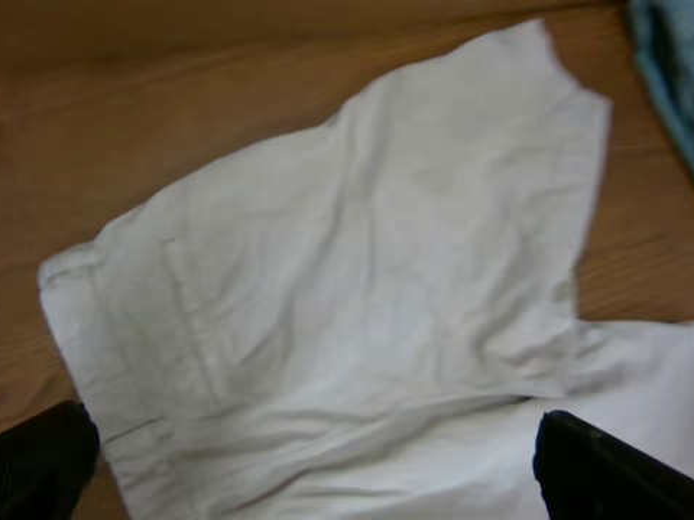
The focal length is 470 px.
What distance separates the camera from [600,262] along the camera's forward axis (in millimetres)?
482

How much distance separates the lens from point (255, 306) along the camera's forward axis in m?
0.392

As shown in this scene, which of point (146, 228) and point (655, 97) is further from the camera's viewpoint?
point (655, 97)

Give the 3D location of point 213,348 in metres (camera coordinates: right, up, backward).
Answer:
(-0.110, -0.073, -0.378)

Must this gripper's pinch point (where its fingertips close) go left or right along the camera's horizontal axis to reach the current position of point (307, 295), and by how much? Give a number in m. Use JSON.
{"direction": "left", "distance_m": 0.028}

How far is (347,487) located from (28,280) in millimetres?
307

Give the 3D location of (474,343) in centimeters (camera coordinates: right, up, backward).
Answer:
(11.6, -7.6, -43.6)

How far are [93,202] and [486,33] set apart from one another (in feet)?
1.361

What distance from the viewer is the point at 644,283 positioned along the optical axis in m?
0.491

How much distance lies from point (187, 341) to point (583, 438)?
340 mm

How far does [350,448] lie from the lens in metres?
0.394

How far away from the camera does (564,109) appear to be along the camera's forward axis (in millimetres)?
500

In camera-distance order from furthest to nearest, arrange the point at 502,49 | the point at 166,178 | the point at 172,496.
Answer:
1. the point at 502,49
2. the point at 166,178
3. the point at 172,496

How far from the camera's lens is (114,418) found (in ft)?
1.153

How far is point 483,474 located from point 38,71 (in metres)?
0.517

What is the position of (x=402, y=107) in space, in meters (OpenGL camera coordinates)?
(0.052, 0.146, -0.455)

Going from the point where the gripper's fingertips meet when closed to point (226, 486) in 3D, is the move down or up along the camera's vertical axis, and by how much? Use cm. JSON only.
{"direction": "down", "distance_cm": 14.6}

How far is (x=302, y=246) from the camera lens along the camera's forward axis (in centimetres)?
41.0

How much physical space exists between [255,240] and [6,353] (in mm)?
211

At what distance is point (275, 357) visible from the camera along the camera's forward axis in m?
0.390

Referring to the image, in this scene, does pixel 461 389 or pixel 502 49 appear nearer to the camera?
pixel 461 389

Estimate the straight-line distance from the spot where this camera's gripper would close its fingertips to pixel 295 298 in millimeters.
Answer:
309

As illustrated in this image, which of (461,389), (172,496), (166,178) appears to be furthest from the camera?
(461,389)

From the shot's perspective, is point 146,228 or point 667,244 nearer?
point 146,228

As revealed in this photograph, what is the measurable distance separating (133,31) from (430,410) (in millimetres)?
403

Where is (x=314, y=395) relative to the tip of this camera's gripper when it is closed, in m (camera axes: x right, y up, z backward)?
(-0.021, -0.080, -0.298)

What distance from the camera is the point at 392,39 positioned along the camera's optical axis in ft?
1.522
